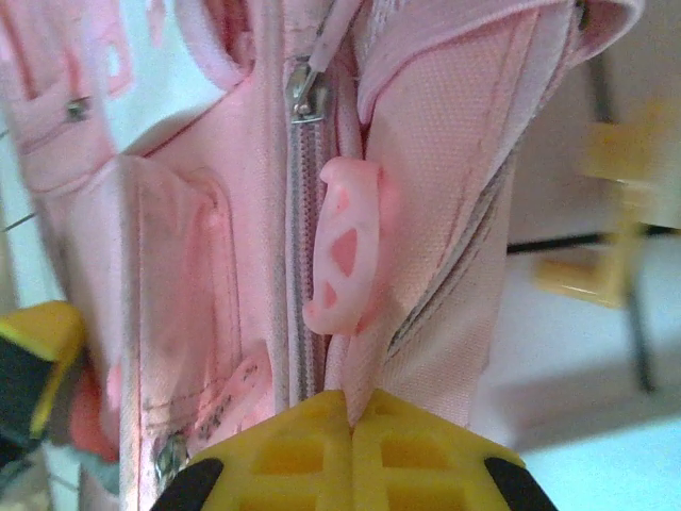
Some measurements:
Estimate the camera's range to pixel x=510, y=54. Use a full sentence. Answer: Relative to the camera, pixel x=510, y=54 sits at a depth of 7.8 cm.
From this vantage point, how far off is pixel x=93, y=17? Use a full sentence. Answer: Along the camera's viewing axis, pixel x=93, y=17 is 19.8 cm out.
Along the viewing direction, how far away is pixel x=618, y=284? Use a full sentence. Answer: Pixel x=618, y=284 has a depth from the camera of 12.6 cm.
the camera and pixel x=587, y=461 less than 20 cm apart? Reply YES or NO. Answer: YES
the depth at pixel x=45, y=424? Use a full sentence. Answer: Relative to the camera, pixel x=45, y=424 sits at a depth of 18.9 cm.
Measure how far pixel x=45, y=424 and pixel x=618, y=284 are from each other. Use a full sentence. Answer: The Euclidean distance from pixel x=45, y=424 to pixel x=618, y=284 measures 23.7 cm.
